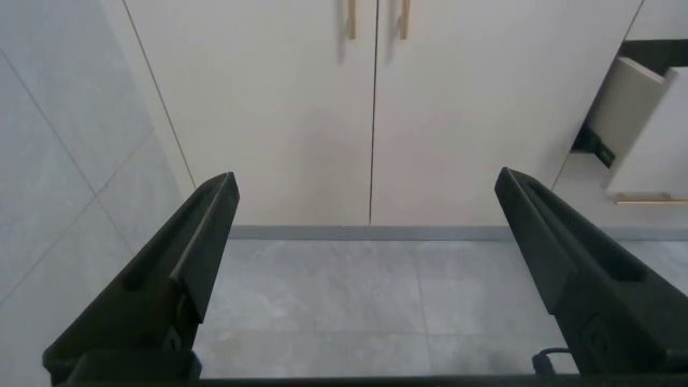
**Which is closer: the cabinet doors near column 375, row 97, the grey tiled floor near column 321, row 290?**
The cabinet doors.

**Report the point-to-point distance between the cabinet doors near column 375, row 97 and the grey tiled floor near column 321, row 290.**
Approx. 48.1 cm.

**Who's farther from the camera here, pixel column 153, row 165 or pixel column 25, row 58?**
Pixel column 153, row 165.

**Depth to pixel column 617, row 17, please.**
Approx. 54.0 cm.

**Distance from camera: which is greater, pixel column 427, row 110 or pixel column 275, row 305?**
Pixel column 275, row 305.

**Now find how far pixel column 617, row 17 is from pixel column 25, row 58.**
Approx. 83.5 cm.

**Straight-line distance, pixel column 590, row 80 to pixel column 427, row 110?**
Approx. 28.7 cm.

